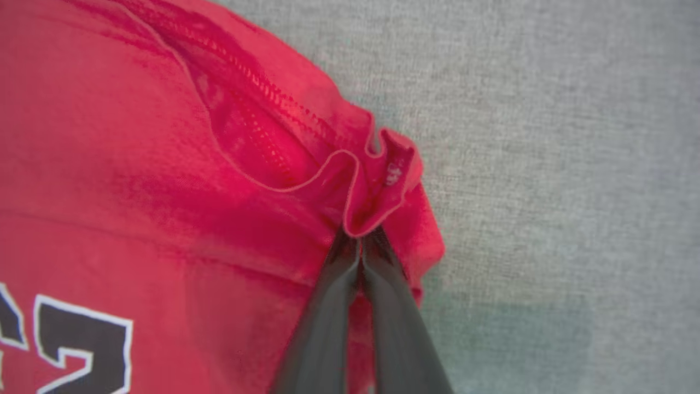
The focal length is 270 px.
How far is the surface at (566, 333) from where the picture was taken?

Along the camera's viewing axis, the surface at (566, 333) is 9.0 centimeters out.

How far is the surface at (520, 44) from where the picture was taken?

Along the camera's viewing axis, the surface at (520, 44) is 7.5 centimeters out.

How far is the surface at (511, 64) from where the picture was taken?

Along the camera's viewing axis, the surface at (511, 64) is 7.6 centimeters out.

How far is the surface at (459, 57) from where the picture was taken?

Along the camera's viewing axis, the surface at (459, 57) is 7.6 centimeters out.

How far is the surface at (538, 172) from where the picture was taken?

Along the camera's viewing axis, the surface at (538, 172) is 8.0 centimeters out.

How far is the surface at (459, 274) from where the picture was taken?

Along the camera's viewing axis, the surface at (459, 274) is 8.6 centimeters out.

